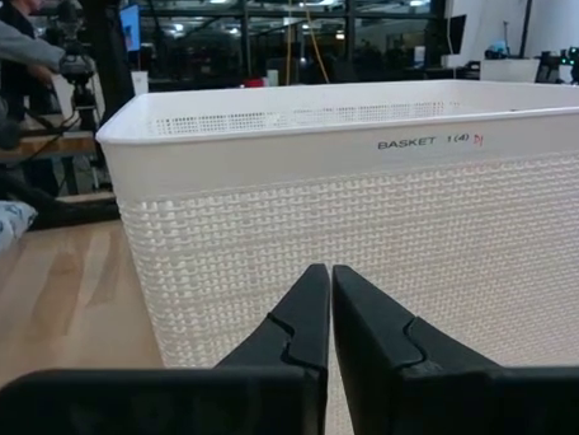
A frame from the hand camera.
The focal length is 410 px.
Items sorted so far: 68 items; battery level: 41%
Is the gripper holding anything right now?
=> No, its black fingers are closed together with nothing visible between them.
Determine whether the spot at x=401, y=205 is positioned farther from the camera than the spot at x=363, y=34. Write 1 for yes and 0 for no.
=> 0
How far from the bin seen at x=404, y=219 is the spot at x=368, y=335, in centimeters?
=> 12.0 centimeters
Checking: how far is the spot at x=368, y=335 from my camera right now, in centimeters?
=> 7.2 centimeters
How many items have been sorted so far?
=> 68 items
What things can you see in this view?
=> A white basket, black gripper fingers, a wooden surface, and a background with large windows, screens and other equipment.
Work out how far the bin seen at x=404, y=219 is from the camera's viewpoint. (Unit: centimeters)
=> 18.4 centimeters
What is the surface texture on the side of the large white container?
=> A woven, wicker-like pattern
